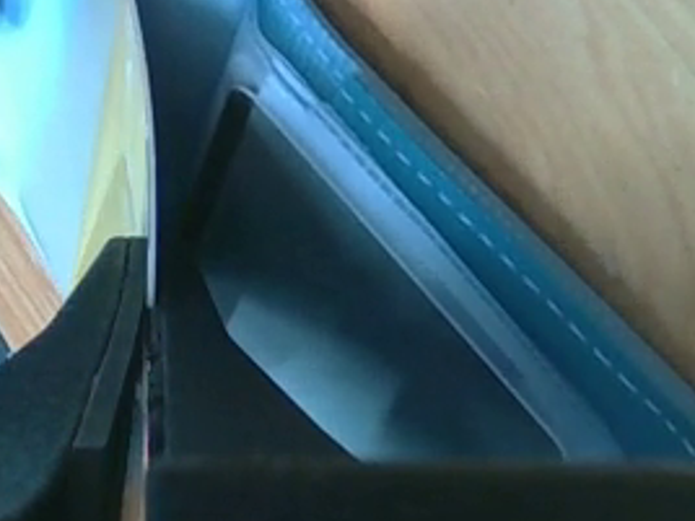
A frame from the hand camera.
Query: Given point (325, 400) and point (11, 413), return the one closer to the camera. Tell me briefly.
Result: Should be point (11, 413).
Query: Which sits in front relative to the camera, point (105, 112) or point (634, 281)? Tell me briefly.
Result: Point (634, 281), it seems.
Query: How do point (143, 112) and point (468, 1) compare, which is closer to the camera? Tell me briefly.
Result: Looks like point (468, 1).
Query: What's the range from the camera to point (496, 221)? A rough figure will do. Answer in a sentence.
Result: It's roughly 0.12 m from the lens.
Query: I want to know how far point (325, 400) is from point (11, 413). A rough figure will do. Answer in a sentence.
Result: It's about 0.06 m.
